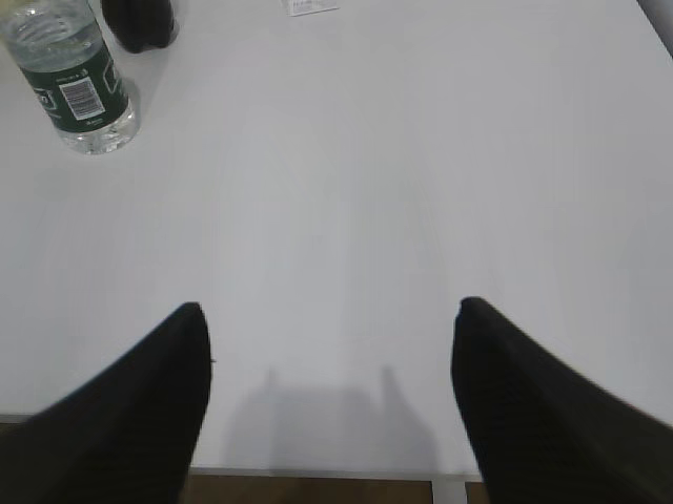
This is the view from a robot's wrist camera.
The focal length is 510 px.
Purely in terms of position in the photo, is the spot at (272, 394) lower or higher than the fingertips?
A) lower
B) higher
A)
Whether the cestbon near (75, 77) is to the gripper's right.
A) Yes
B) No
B)
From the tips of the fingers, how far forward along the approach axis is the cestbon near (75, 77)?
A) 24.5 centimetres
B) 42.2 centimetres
A)
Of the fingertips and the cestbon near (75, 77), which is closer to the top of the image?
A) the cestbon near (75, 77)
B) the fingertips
A)
